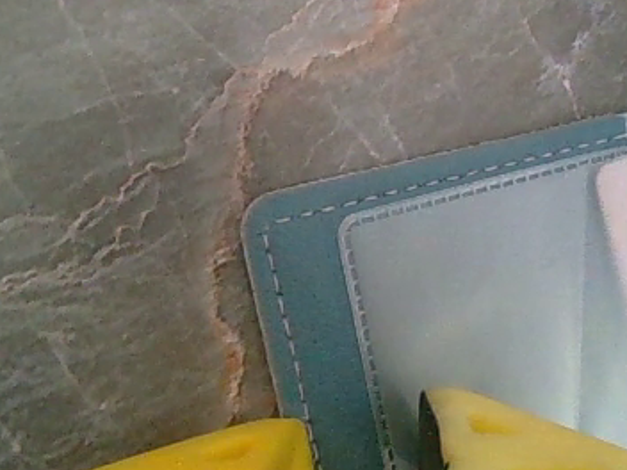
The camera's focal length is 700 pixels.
Input: Give the depth of pixel <476, 24> relative to the camera.
Output: 3.8 inches
Input: which one closer to camera, pixel <212, 449> or pixel <547, 298>?
Output: pixel <212, 449>
Input: How far into the scene is pixel <504, 171>, counting from the camera?
Output: 3.9 inches
Input: Determine whether pixel <545, 422> is positioned at a distance of less than 6.1 inches from the camera. Answer yes or no.
Output: yes
